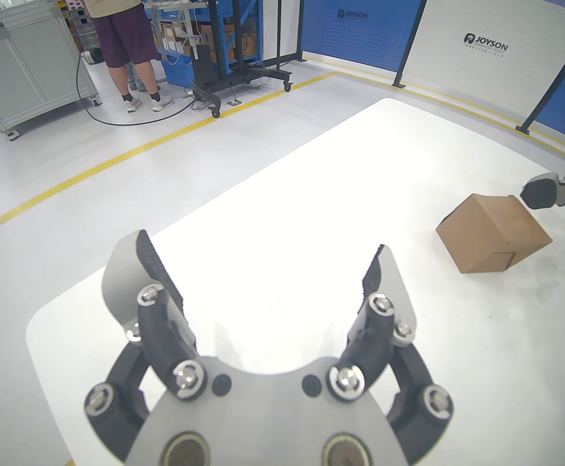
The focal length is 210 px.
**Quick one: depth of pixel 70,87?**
Looks like 192.9 cm.

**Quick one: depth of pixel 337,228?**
Looks like 33.0 cm.

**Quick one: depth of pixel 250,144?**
Looks like 161.7 cm.

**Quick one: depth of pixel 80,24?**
Looks like 302.7 cm.

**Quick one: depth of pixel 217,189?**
Looks like 129.5 cm.

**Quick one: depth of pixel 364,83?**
Looks like 255.1 cm.

